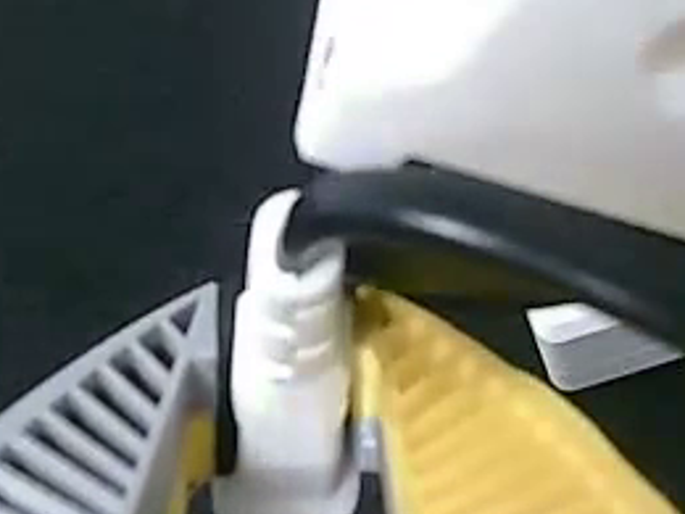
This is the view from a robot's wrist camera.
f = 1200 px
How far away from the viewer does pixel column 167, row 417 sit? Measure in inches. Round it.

4 in.

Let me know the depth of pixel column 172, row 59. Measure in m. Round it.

0.33 m.

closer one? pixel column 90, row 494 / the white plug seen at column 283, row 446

Pixel column 90, row 494.

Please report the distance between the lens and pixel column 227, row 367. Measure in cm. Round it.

12 cm.

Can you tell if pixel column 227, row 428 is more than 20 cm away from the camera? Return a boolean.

False

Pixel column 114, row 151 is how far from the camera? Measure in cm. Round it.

31 cm.

